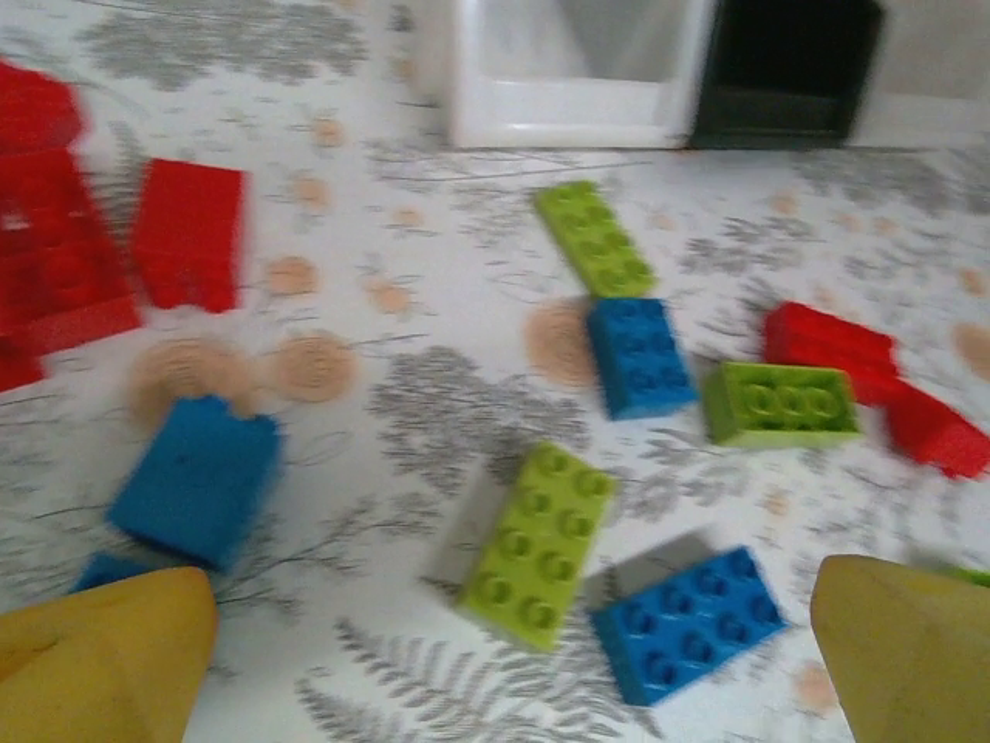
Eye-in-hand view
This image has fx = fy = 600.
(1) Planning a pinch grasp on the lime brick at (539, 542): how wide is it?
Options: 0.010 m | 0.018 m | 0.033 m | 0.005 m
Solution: 0.033 m
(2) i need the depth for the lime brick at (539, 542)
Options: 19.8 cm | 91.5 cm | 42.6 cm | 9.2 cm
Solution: 19.8 cm
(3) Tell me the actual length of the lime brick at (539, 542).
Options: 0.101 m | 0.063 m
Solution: 0.063 m
